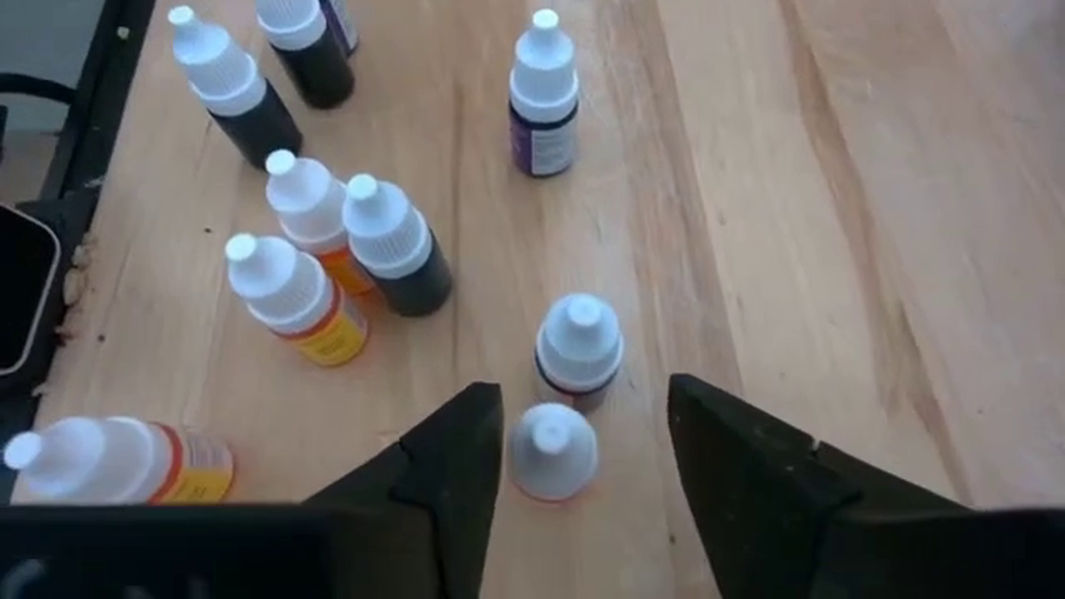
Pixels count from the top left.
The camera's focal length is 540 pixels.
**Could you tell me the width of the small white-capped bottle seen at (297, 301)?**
17 millimeters

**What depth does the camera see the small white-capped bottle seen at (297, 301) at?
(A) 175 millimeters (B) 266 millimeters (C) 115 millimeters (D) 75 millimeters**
C

